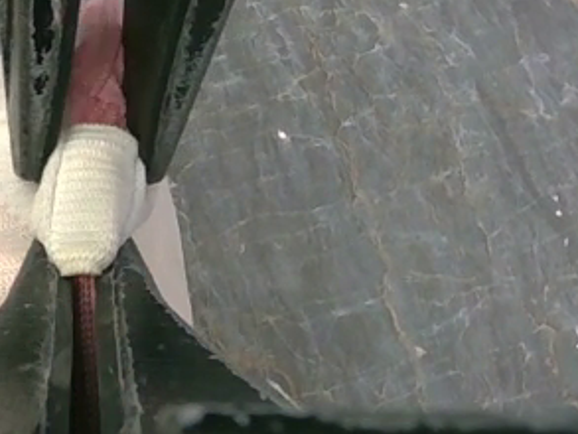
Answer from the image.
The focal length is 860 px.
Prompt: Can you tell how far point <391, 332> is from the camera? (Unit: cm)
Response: 36.6

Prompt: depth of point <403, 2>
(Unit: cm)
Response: 44.0

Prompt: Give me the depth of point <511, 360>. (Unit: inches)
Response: 15.1

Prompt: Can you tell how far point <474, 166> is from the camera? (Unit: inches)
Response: 16.3

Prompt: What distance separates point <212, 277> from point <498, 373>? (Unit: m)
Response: 0.123

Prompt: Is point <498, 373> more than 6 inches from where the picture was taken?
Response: yes

